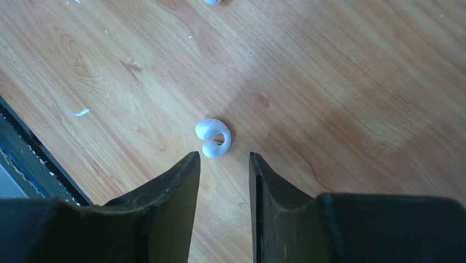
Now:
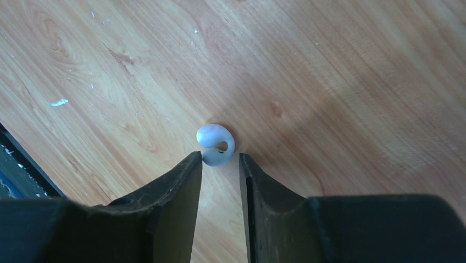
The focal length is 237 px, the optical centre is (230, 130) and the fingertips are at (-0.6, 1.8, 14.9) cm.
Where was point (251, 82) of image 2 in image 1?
[240, 77]
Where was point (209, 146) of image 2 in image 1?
[208, 139]
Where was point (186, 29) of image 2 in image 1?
[181, 36]
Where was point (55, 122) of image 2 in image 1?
[79, 130]
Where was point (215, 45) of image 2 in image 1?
[206, 47]
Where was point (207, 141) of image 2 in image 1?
[205, 134]
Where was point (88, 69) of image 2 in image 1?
[104, 80]
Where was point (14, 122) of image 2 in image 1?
[46, 134]
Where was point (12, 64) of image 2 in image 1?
[44, 82]
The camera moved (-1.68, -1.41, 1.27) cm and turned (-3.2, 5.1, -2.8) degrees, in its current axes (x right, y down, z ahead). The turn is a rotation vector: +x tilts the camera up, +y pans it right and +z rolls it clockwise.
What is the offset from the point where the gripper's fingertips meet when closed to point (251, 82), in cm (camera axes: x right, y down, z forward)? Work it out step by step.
Same point in image 1: (240, 77)
Lens distortion: small
With the camera's turn undone = (240, 77) rotated by (3.2, -5.1, 2.8) degrees = (222, 63)
Disparity in x = 222 - 251 = -29 px
Pixels from centre = 222 - 230 = -8 px
Depth = (focal length * move right - pixels from centre * move ahead) / disparity = (237 * (-1.68) - (-8) * 1.27) / (-29) = (-398.16 - (-10.16)) / (-29) = -388 / (-29) = 13.4 cm
Right of the camera = (x - centre x) * depth / focal length = (251 - 230) * 13.4 / 237 = 1.2 cm
Down from the camera = (y - centre y) * depth / focal length = (82 - 130) * 13.4 / 237 = -2.7 cm
Offset = (right, down, depth) - fingertips = (1.2, -2.7, 13.4) - (-0.6, 1.8, 14.9) = (1.8, -4.5, -1.5) cm
Between the fingers? no
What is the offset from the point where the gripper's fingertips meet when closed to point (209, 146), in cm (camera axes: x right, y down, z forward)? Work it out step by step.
Same point in image 1: (208, 139)
Lens distortion: small
With the camera's turn undone = (208, 139) rotated by (3.2, -5.1, 2.8) degrees = (186, 124)
Disparity in x = 186 - 209 = -23 px
Pixels from centre = 186 - 230 = -44 px
Depth = (focal length * move right - pixels from centre * move ahead) / disparity = (237 * (-1.68) - (-44) * 1.27) / (-23) = (-398.16 - (-55.88)) / (-23) = -342.28 / (-23) = 14.9 cm
Right of the camera = (x - centre x) * depth / focal length = (209 - 230) * 14.9 / 237 = -1.3 cm
Down from the camera = (y - centre y) * depth / focal length = (146 - 130) * 14.9 / 237 = 1.0 cm
Offset = (right, down, depth) - fingertips = (-1.3, 1.0, 14.9) - (-0.6, 1.8, 14.9) = (-0.7, -0.8, 0.0) cm
Between the fingers? maybe
